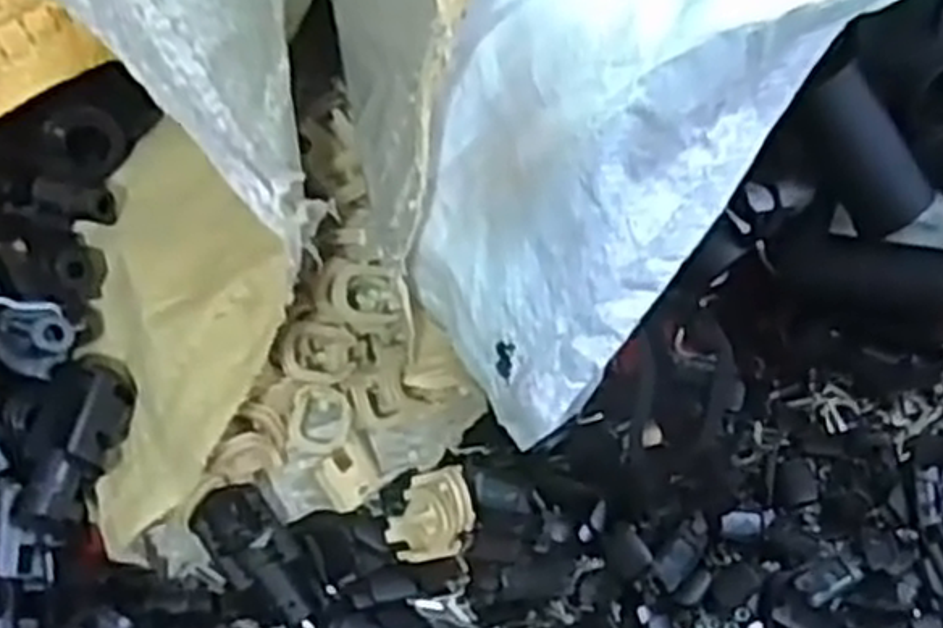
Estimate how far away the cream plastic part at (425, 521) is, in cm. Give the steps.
Opposite edges: (432, 470), (432, 563)
True span ≈ 3.3 cm
Span in the image = 563 − 470 = 93 px
Focal length ≈ 1090 px
Depth = focal length × true span ÷ span in the image = 1090 × 3.3 ÷ 93 = 38.7 cm
